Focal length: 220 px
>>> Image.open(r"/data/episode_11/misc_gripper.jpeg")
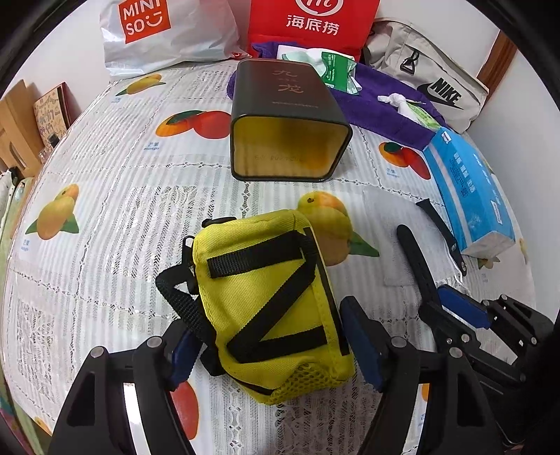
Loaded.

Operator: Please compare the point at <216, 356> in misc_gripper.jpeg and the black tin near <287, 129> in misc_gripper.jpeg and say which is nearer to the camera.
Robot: the point at <216, 356> in misc_gripper.jpeg
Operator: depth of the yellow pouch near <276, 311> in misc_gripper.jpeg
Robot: approx. 4.0 inches
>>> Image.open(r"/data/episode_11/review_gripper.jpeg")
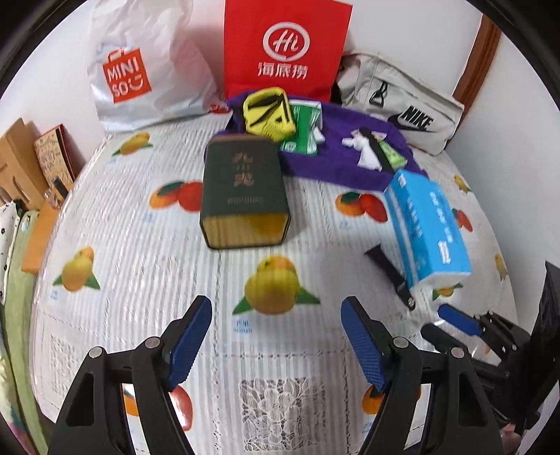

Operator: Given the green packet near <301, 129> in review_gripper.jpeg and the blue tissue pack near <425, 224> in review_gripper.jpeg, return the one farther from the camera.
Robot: the green packet
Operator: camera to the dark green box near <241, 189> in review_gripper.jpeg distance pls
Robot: approx. 7.4 inches
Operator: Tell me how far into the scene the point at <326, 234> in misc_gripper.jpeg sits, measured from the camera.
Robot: approx. 6.0 inches
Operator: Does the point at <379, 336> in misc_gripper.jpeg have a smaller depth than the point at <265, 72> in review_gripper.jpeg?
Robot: yes
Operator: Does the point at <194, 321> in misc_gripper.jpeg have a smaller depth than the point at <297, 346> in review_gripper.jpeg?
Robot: yes
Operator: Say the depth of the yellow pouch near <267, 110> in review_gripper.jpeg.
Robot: approx. 11.1 inches
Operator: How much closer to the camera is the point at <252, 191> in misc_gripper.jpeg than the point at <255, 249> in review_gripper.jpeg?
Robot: 2.7 inches
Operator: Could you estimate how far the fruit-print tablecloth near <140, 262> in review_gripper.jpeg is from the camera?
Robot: approx. 8.0 inches
